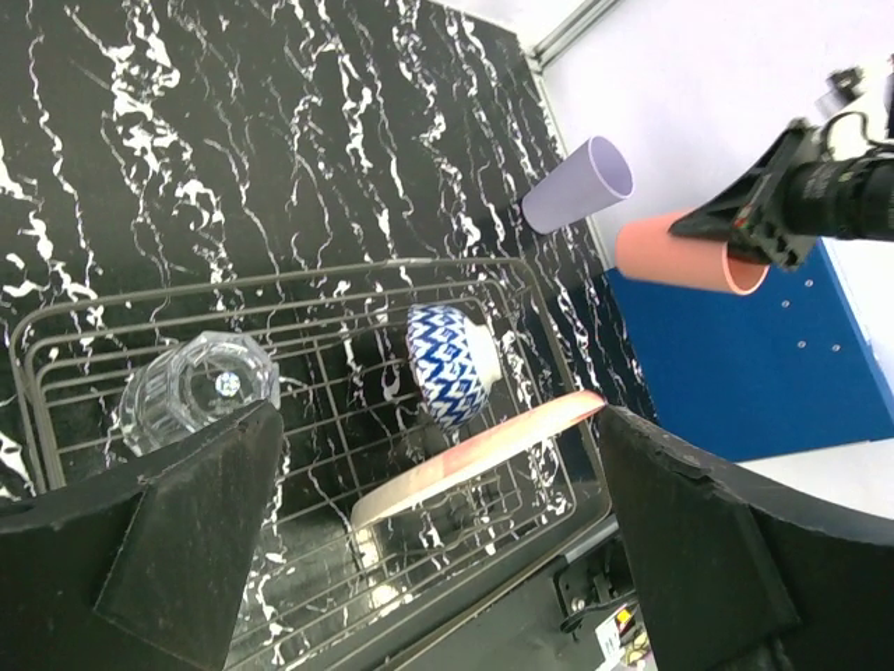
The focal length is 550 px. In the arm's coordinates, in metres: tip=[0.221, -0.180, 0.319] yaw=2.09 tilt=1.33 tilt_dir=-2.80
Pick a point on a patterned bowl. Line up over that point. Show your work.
Patterned bowl: at (454, 359)
Spot straight below the gripper: (172, 506)
Gap right in the picture ≈ 0.158 m
Gap up in the picture ≈ 0.113 m
Picture right, in the arm's axes = (cos(yaw), sin(yaw)) = (cos(2.09), sin(2.09)) = (-0.496, 0.868)
Picture up, in the arm's axes = (-sin(yaw), cos(yaw)) = (-0.868, -0.496)
Move = gap right · picture right + gap up · picture up = 0.158 · (-0.496, 0.868) + 0.113 · (-0.868, -0.496) = (-0.176, 0.081) m
Goal = tip + move = (0.221, -0.180) + (-0.176, 0.081) = (0.045, -0.099) m
Distance to move = √((-0.176)² + 0.081²) = 0.194 m
Lined up before the move (within 0.02 m)? 0.194 ≥ 0.02, so no
